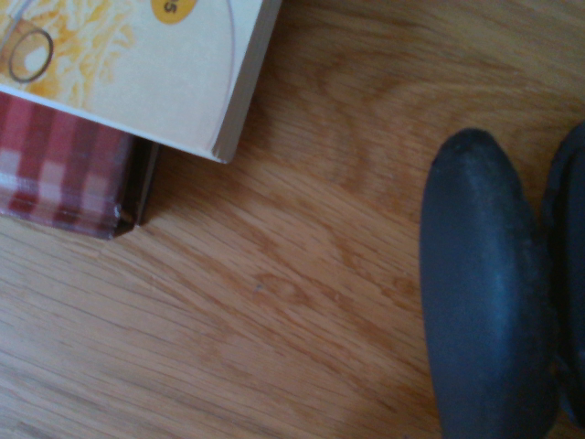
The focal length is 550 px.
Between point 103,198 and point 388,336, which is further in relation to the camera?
point 388,336

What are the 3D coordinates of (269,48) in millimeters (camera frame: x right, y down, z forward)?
(-7, -46, 155)

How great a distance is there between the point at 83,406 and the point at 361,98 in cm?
11.6

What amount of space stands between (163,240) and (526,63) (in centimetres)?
11.1

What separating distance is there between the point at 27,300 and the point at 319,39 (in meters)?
0.110

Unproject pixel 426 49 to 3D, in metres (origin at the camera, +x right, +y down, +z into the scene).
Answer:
(0.037, -0.045, 0.154)

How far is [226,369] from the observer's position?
0.155 meters

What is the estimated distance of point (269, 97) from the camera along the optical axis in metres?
0.155

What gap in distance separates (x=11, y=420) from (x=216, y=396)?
59 mm

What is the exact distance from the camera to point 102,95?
0.406 feet

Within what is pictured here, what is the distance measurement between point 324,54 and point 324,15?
0.011 meters

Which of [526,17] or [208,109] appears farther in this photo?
[526,17]

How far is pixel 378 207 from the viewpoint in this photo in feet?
0.506

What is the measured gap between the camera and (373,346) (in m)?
0.154

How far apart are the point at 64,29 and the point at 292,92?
2.35 inches

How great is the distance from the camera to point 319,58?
155 millimetres

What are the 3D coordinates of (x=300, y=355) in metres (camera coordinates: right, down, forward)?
(0.002, 0.039, 0.155)

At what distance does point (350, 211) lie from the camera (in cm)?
15.4

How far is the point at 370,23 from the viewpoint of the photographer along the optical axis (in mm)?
154

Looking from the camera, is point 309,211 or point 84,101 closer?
point 84,101

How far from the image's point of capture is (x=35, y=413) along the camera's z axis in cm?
15.7
